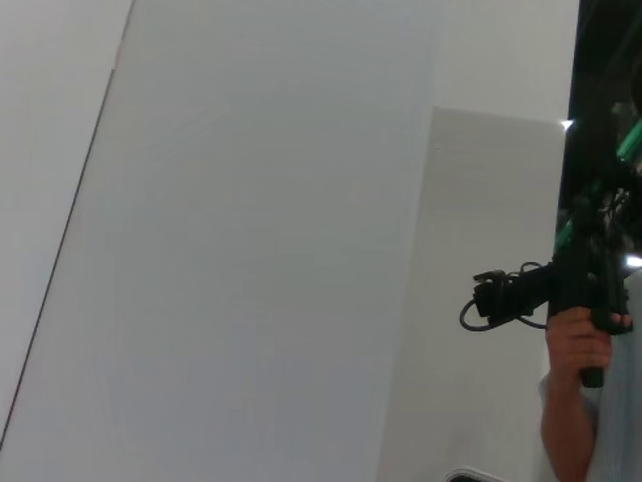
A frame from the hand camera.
[request] I need to know which of point (x=33, y=98) and point (x=303, y=138) is farther from the camera.
A) point (x=303, y=138)
B) point (x=33, y=98)
[reply] A
[request] Estimate the camera's range to point (x=241, y=466).
A) 44.5 cm
B) 81.5 cm
C) 24.3 cm
[reply] B
[request] the camera and point (x=143, y=301) more than 150 cm apart?
A) Yes
B) No
[reply] B
[request] Guess how far point (x=55, y=159) is from the lens.
A) 14.6 cm
B) 46.5 cm
C) 83.0 cm
D) 26.1 cm
[reply] C
[request] Measure how far point (x=485, y=155) and point (x=303, y=138) are from each other.
A) 358.4 cm
B) 68.1 cm
C) 118.5 cm
D) 206.1 cm
[reply] C
[request] the depth at point (x=485, y=155)?
A) 339.4 cm
B) 201.6 cm
[reply] B
[request] Compute the depth of point (x=531, y=176) in camera coordinates.
A) 201.5 cm
B) 100.2 cm
[reply] A
